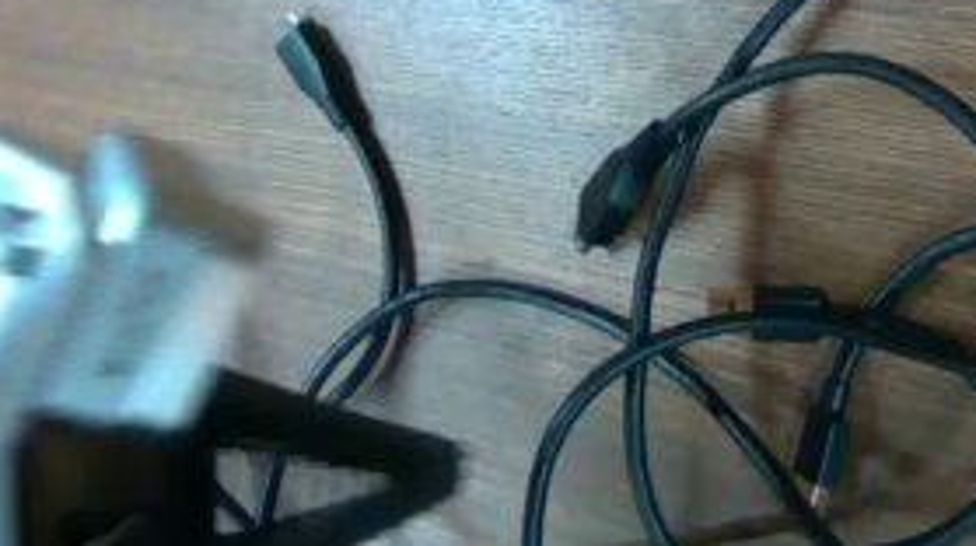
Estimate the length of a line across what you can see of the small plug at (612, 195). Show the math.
Real size: about 4.4 cm
Edge pixels: (578, 247), (660, 125)
Size in the image = sqrt((660 - 578)^2 + (247 - 125)^2) = 147 px
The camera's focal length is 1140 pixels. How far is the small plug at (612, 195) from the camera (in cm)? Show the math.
Depth = focal length * real size / size in the image = 1140 * 4.4 / 147 = 34.1 cm
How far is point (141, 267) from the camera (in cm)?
17.9
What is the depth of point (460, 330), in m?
0.36
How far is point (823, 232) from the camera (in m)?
0.32
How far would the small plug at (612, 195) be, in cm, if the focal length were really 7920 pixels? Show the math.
Depth = focal length * real size / size in the image = 7920 * 4.4 / 147 = 237.1 cm
